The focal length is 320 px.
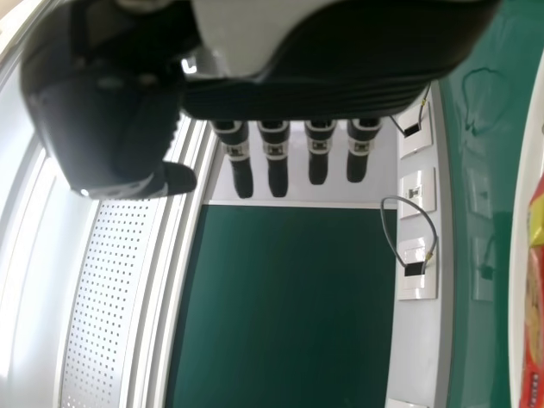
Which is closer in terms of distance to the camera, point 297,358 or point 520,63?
point 520,63

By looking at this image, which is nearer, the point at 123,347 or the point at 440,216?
the point at 440,216

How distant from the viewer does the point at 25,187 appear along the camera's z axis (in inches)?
20.48

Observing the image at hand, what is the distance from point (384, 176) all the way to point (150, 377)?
0.560 metres

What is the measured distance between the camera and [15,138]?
1.684 ft

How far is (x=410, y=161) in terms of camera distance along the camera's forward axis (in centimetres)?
48.6

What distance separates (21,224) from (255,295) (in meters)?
0.455

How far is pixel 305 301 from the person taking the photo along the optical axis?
0.507 m

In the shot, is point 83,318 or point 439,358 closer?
point 439,358

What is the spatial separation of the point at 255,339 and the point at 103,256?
14.94 inches

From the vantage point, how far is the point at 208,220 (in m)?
0.605

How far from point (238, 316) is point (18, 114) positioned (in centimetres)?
58.4

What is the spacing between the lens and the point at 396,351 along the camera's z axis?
420 millimetres

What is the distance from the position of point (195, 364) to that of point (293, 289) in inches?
8.71

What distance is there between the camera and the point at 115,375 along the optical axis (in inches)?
21.64

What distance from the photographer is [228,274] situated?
0.560 m

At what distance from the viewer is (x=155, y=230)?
0.603 meters

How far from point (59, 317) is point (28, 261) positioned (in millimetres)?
188

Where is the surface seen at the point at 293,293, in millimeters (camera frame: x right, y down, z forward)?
(34, 147, 518)

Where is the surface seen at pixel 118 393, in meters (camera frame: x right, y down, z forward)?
(-0.309, 0.374, 0.536)

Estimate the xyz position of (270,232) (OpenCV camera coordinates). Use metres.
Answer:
(-0.004, 0.051, 0.566)
